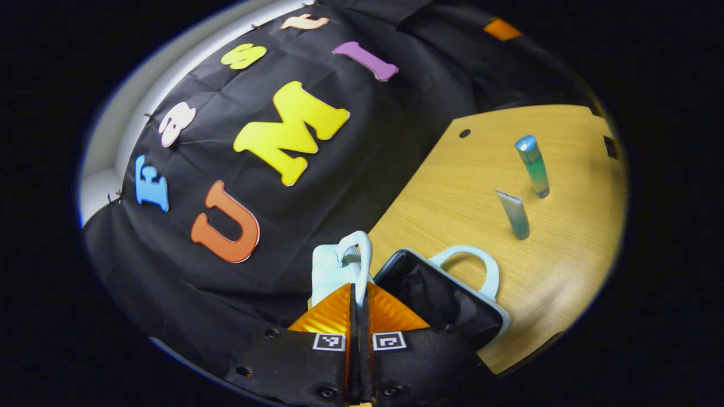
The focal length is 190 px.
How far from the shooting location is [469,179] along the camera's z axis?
0.435 meters

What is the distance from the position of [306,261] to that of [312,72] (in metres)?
0.812

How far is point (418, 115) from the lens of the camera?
2.057 feet

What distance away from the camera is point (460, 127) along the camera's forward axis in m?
0.616

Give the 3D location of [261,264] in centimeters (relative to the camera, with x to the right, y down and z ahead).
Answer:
(-38.2, 26.2, 58.4)

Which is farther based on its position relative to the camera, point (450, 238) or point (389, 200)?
point (389, 200)

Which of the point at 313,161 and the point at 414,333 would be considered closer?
the point at 414,333

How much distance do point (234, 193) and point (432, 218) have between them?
646mm

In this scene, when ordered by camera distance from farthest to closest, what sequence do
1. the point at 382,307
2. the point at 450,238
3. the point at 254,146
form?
the point at 254,146 → the point at 450,238 → the point at 382,307

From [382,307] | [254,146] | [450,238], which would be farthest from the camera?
[254,146]

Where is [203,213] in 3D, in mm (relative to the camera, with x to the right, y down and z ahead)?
(-611, 41, 512)

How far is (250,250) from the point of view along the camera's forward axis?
0.570 meters

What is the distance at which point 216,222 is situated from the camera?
530 millimetres

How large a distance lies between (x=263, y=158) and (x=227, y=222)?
0.984 ft

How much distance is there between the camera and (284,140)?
0.535m

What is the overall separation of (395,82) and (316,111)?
0.345 metres

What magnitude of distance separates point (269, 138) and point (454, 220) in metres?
0.618

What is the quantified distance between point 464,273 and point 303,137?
2.022ft

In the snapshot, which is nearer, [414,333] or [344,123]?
[414,333]

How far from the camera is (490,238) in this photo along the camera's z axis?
0.944 feet

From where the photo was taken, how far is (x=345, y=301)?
10.4 cm

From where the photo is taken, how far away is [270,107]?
0.501m

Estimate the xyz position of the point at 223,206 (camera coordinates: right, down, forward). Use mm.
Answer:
(-501, 11, 529)
